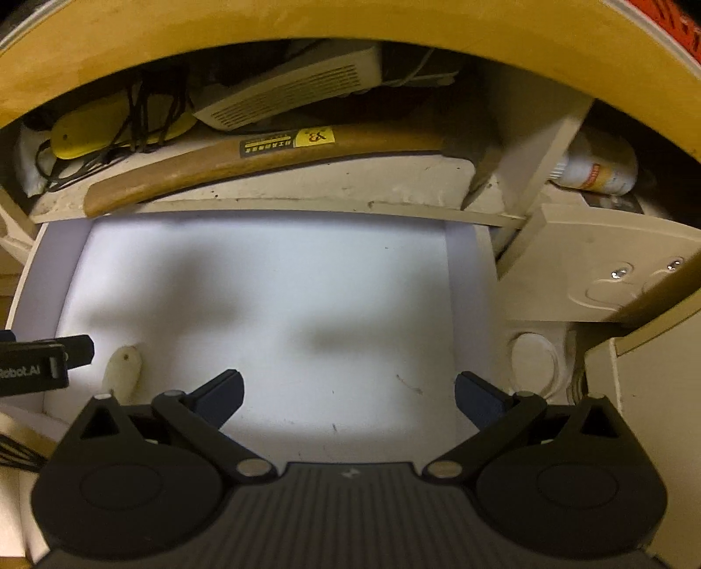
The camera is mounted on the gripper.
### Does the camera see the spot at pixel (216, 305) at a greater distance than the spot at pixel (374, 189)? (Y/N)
Y

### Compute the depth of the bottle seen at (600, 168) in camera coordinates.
7.2 inches

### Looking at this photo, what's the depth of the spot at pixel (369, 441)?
8.7 inches

